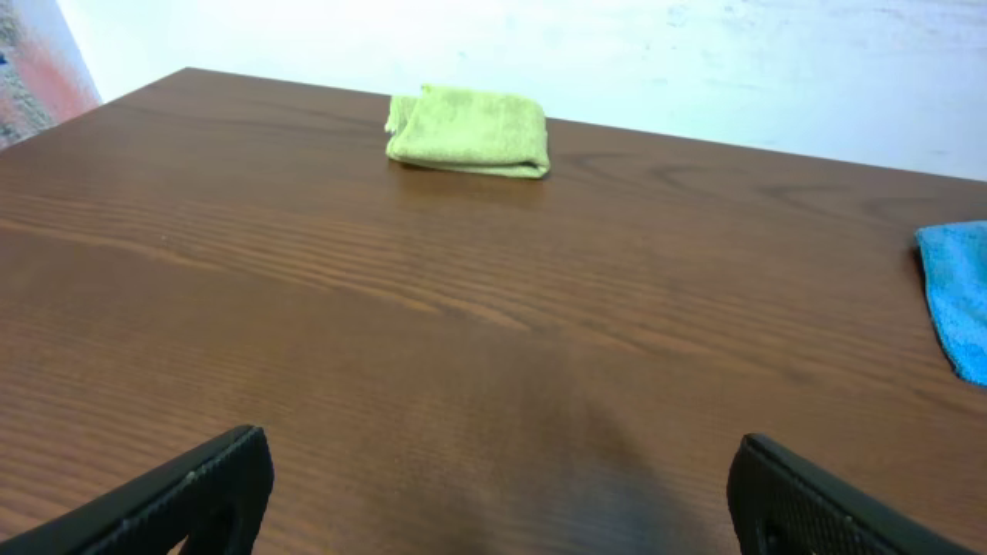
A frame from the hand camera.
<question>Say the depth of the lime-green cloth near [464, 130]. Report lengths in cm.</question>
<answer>47.3 cm from the camera.</answer>
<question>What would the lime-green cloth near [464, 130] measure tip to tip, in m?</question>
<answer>Roughly 0.157 m at its longest.</answer>
